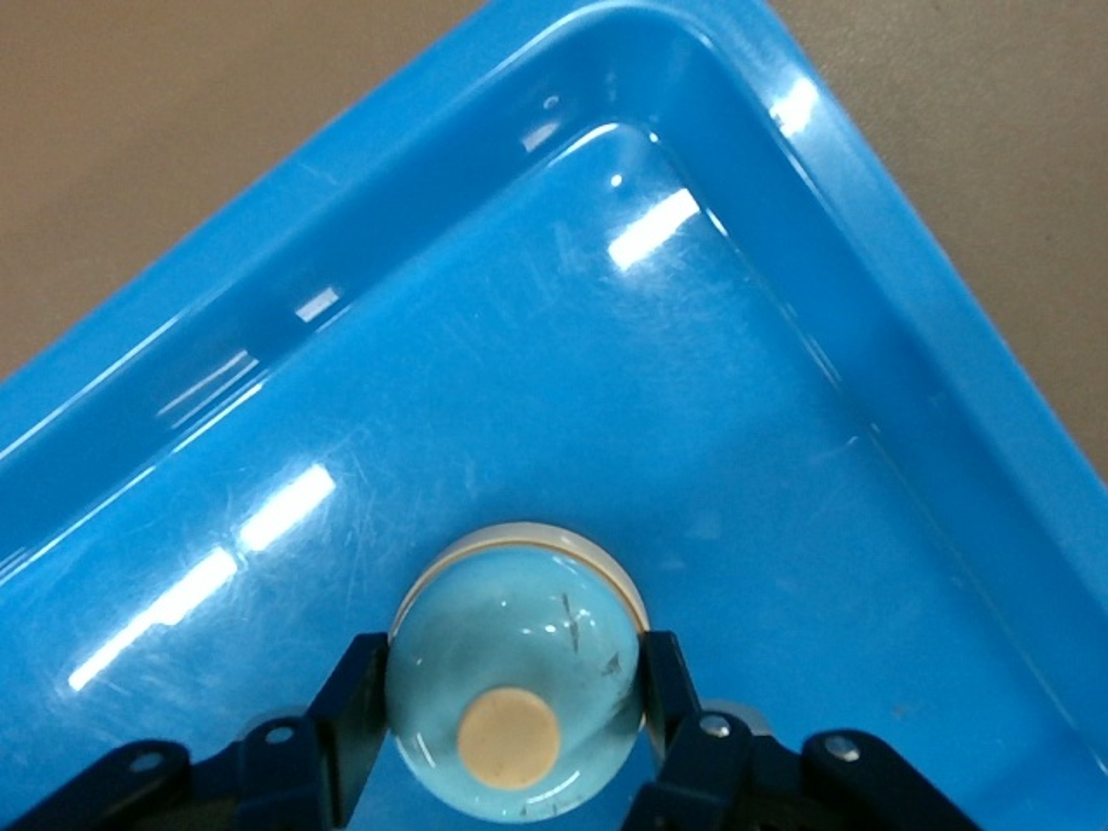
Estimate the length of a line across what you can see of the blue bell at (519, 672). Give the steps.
Actual span ≈ 5.2 cm
Endpoints: (385, 684), (637, 663)
Span in the image = √((637 - 385)² + (684 - 663)²) = 253 px
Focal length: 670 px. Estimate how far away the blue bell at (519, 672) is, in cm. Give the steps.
Distance from the camera = focal length × actual span / span in the image = 670 × 5.2 / 253 = 13.8 cm
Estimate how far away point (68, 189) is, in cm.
16.9
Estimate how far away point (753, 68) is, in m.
0.133
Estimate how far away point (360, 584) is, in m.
0.172
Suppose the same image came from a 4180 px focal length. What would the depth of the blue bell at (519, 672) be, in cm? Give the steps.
Distance from the camera = focal length × actual span / span in the image = 4180 × 5.2 / 253 = 85.9 cm
